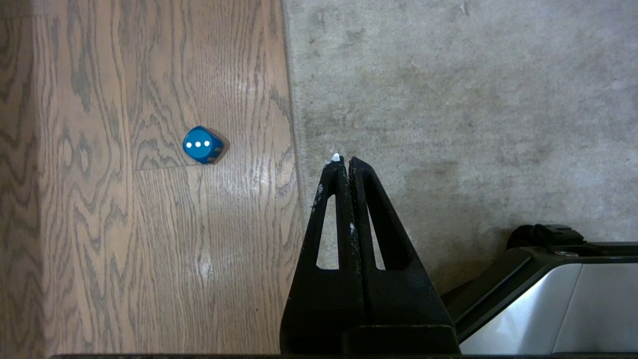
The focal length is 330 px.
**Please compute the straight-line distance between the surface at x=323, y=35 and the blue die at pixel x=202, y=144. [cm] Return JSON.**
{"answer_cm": 27.8}

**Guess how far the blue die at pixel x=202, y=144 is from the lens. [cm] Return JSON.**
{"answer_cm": 51.9}

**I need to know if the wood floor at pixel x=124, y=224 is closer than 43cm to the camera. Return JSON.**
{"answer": false}

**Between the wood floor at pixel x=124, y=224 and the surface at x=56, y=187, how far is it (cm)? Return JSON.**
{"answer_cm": 14.1}

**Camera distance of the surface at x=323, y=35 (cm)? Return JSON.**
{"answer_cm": 56.1}

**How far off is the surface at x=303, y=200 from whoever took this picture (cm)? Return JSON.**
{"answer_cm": 56.5}

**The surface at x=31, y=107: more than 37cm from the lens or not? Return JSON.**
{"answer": true}

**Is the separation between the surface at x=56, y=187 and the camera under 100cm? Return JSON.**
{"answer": true}

